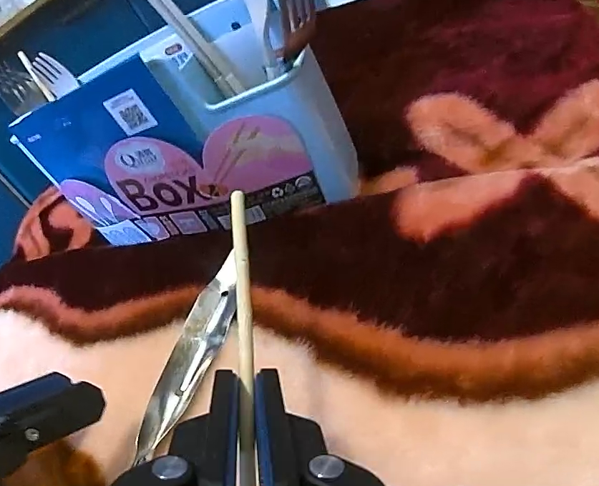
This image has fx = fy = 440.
- how far point column 411, row 271 from point column 281, row 274
(in millimeters) No need to be exact. Answer in JSON.
- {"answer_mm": 64}
- what is distance between point column 53, row 221 and the pale wooden chopstick at column 242, row 290
(in millimeters) No need to be exact. Answer in JSON.
- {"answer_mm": 323}
- distance camera the pale wooden chopstick at column 242, row 290
(in millimeters) No need to be exact. Answer in JSON.
- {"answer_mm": 147}
- How far would I have to move to get from point column 103, row 320 to point column 84, row 168 in a straight line in millimeters? No need to be exact. Answer in JSON.
- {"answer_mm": 93}
- Work out whether point column 103, row 320 or point column 53, row 221 is the more distant one. Answer in JSON.
- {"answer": "point column 53, row 221"}
- Of point column 281, row 274 and point column 411, row 271, which sits deeper in the scene? Answer in JSON.
- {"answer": "point column 281, row 274"}
- Give the depth of point column 84, row 168 relative to the camera. (in millimeters) No need to be exact. Answer in JSON.
- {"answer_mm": 232}
- How much distance separates the camera from point column 580, row 174 in millimeters? No need to be exact. Answer in JSON.
- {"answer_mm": 177}
